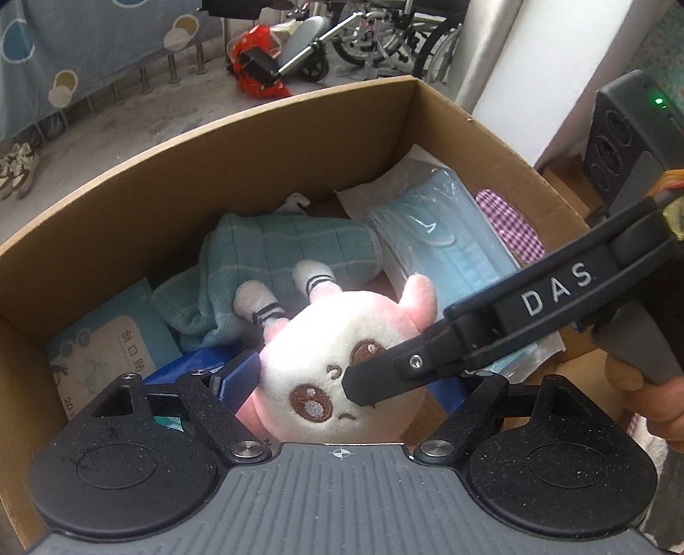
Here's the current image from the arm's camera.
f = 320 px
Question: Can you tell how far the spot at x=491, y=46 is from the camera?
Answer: 65.6 cm

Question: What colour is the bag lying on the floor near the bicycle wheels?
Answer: Red-orange

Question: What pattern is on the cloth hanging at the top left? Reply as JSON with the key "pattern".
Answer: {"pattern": "circles"}

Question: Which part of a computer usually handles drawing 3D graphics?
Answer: The graphics card (GPU)

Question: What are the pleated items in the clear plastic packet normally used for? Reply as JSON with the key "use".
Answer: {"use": "covering the nose and mouth"}

